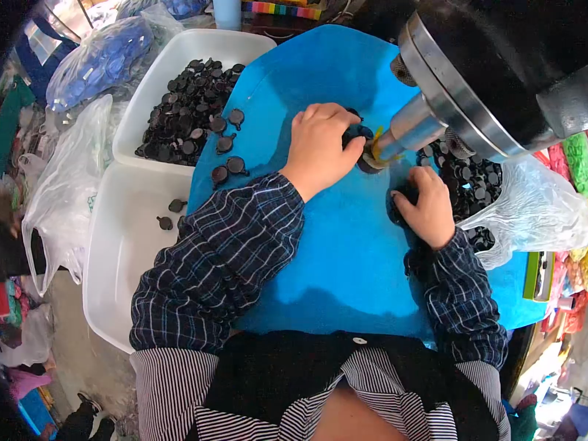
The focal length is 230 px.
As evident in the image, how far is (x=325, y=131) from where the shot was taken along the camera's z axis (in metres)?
0.246

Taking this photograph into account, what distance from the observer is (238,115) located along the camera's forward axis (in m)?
0.316

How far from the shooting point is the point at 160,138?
0.357 meters

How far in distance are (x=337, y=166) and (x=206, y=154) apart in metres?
0.195

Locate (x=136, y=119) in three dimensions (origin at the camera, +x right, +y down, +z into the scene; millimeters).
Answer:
(-318, -198, 333)

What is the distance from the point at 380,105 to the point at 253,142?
0.218m

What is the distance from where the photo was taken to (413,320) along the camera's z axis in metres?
0.294

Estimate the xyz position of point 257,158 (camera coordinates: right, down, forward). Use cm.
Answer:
(-5.4, -9.0, 31.7)

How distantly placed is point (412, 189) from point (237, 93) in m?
0.320

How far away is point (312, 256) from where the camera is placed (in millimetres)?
299

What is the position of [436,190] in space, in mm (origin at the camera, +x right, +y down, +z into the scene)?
(196, -43, 265)

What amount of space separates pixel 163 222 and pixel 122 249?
0.126 m

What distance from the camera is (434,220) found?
26.0 cm

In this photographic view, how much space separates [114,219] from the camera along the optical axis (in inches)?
14.50

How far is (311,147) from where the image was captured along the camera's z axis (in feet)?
0.823

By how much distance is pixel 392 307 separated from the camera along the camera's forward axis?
298 millimetres
